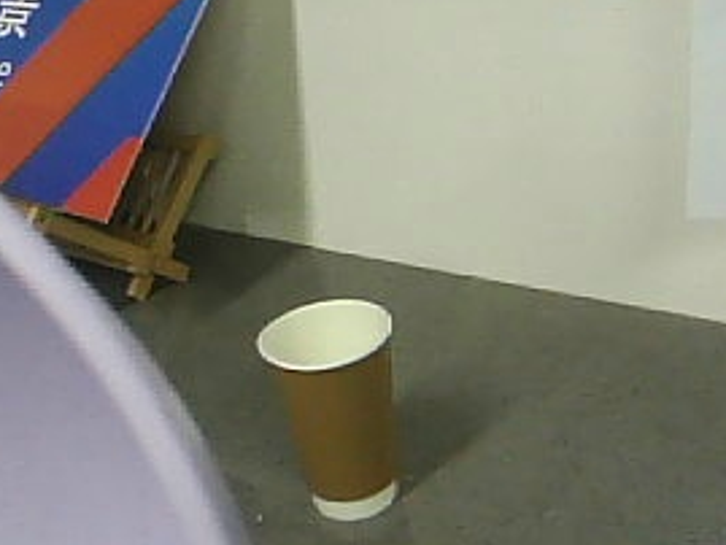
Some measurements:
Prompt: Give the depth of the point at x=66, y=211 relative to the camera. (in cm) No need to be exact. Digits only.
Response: 109

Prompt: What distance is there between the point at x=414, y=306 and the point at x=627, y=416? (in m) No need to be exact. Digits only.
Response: 0.27

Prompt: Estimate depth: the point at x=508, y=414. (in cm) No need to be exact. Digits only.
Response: 99

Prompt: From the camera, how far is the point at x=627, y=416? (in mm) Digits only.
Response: 960

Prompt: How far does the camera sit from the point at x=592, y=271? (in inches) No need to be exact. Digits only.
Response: 44

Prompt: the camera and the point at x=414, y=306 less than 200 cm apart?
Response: yes

